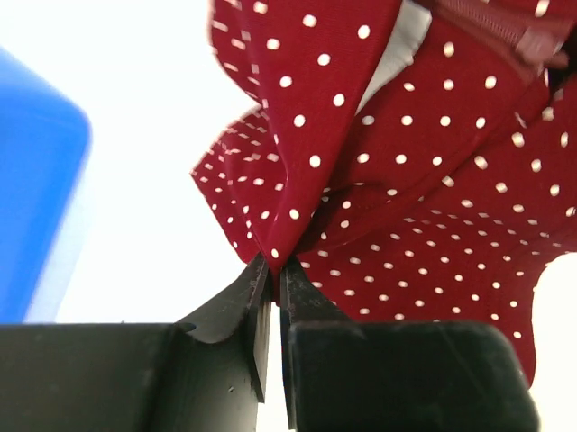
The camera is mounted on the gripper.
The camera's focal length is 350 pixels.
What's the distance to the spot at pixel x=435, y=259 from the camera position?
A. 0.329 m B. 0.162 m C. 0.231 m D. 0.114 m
B
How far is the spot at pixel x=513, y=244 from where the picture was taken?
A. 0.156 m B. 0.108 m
A
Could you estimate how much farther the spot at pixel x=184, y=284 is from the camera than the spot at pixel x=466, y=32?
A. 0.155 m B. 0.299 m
A
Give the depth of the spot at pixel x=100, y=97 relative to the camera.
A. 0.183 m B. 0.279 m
B
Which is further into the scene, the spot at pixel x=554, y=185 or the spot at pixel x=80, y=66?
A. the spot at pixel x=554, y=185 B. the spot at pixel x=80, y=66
B
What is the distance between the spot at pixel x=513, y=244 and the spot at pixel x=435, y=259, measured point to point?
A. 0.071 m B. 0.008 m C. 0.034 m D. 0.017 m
C
